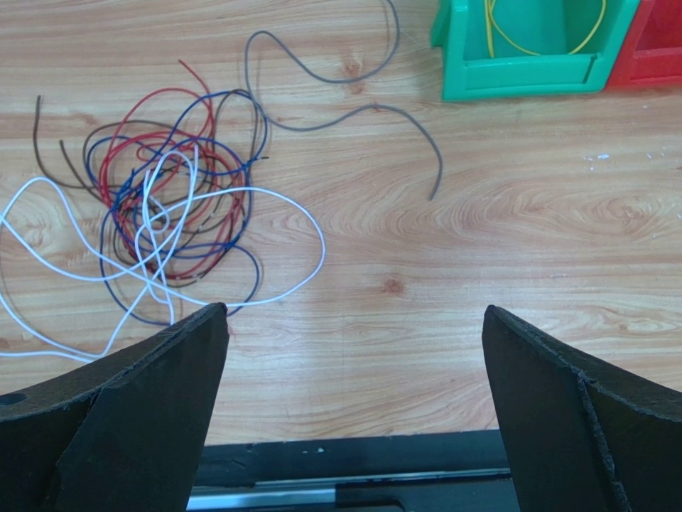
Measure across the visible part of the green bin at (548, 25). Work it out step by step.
Actual size ≈ 12.4 cm
Opposite edges: (442, 50), (619, 50)
Size in the image = 619 - 442 = 177 px
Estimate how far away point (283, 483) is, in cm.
36.0
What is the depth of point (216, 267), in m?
0.36
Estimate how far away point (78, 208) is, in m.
0.36
